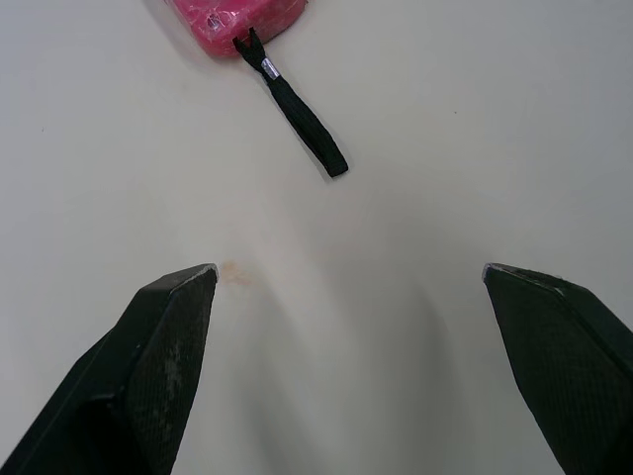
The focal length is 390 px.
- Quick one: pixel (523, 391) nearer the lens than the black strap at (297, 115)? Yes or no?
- Yes
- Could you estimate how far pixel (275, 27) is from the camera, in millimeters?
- 154 mm
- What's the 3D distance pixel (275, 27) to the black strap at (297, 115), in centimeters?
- 3.9 cm
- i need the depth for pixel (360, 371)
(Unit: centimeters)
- 12.9 cm
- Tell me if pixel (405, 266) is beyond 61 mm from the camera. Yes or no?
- Yes
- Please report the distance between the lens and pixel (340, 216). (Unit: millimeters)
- 142 mm
